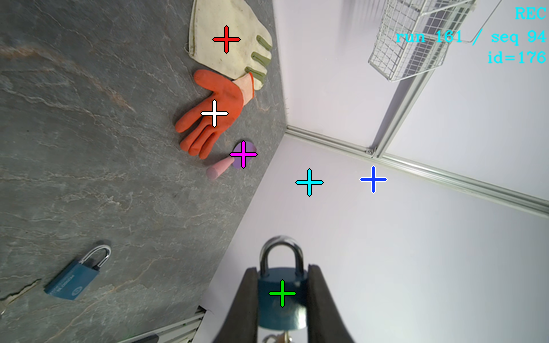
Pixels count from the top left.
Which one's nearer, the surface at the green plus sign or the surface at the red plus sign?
The surface at the green plus sign is in front.
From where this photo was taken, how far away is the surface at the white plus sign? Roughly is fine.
It's about 36 centimetres away.
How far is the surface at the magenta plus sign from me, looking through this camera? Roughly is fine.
I'd say 54 centimetres.
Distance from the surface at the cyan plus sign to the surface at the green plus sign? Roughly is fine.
Estimated: 70 centimetres.
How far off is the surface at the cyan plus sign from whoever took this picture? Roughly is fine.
The camera is 77 centimetres from the surface at the cyan plus sign.
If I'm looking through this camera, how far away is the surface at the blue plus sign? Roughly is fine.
It's 76 centimetres away.
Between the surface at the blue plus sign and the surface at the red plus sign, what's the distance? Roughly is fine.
They're about 67 centimetres apart.
